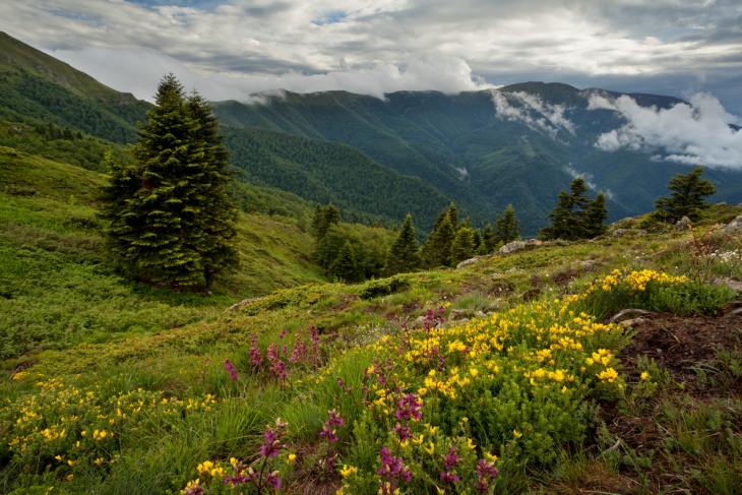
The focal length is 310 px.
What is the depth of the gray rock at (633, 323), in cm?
332.6
